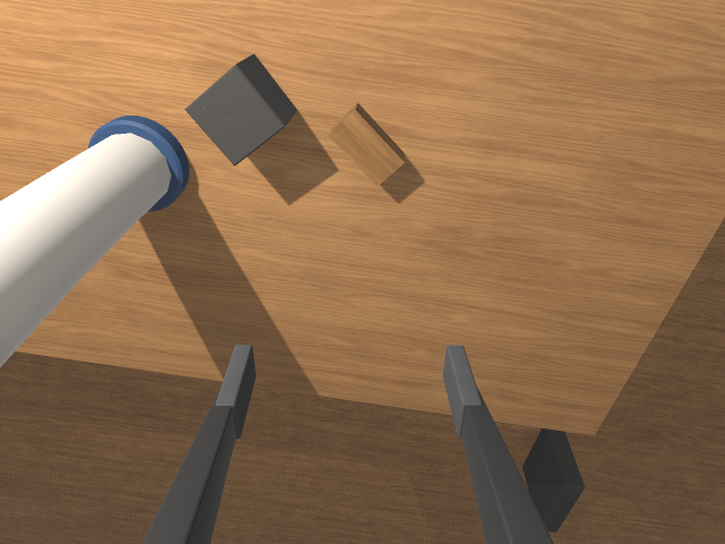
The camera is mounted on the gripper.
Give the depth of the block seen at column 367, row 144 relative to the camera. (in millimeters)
Looks like 423 mm.

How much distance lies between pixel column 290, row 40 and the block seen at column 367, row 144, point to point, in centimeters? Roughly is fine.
11 cm or so.

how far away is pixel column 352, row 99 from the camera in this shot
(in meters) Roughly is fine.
About 0.43 m from the camera.

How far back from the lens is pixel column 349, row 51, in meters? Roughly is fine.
Estimated at 0.41 m.

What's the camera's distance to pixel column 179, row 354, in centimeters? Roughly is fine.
Close to 61 cm.

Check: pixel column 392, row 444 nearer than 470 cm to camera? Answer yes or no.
Yes

